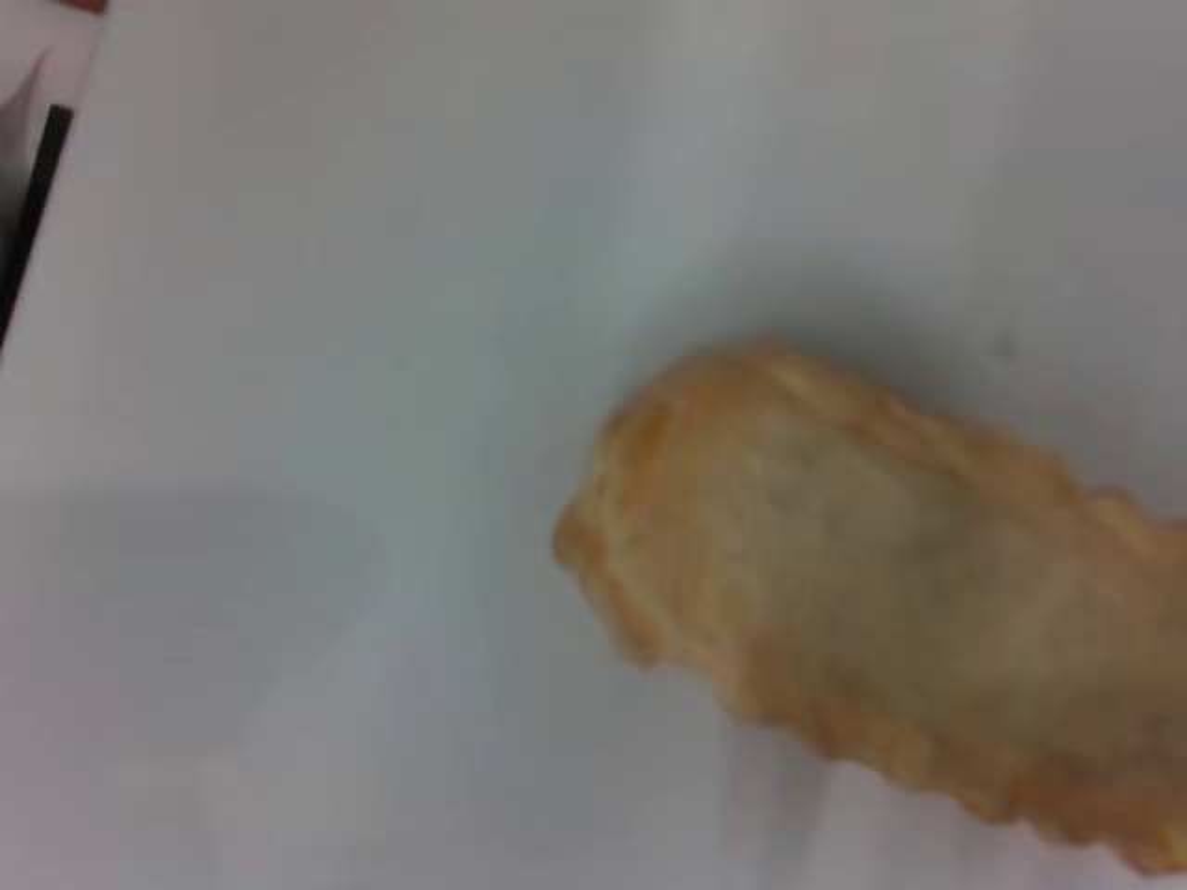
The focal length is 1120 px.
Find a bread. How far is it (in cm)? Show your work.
Location: (893, 583)
Opposite edges: (848, 756), (977, 427)
Size in the image = sqrt((977 - 848)^2 + (756 - 427)^2) = 353 px
Real size ≈ 6.0 cm
Depth = focal length * real size / size in the image = 1120 * 6.0 / 353 = 19.0 cm
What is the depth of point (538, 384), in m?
0.21
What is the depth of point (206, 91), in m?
0.21
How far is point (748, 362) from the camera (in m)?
0.19
